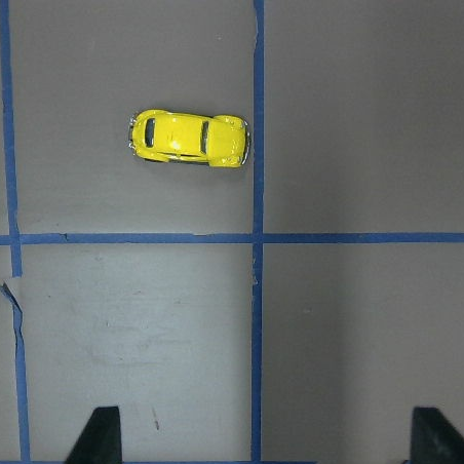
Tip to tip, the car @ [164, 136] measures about 11 centimetres.
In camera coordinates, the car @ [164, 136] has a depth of 43 centimetres.
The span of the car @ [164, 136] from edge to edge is 4 centimetres.
